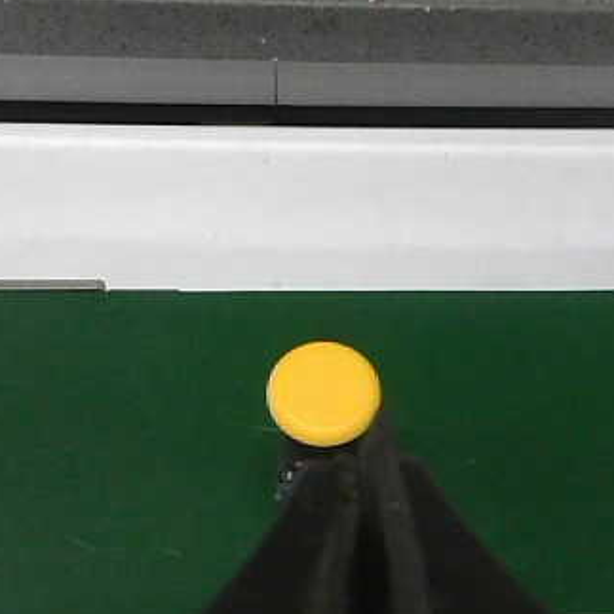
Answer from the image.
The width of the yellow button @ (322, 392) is 3.8 cm.
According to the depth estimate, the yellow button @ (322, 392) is 31.2 cm from the camera.
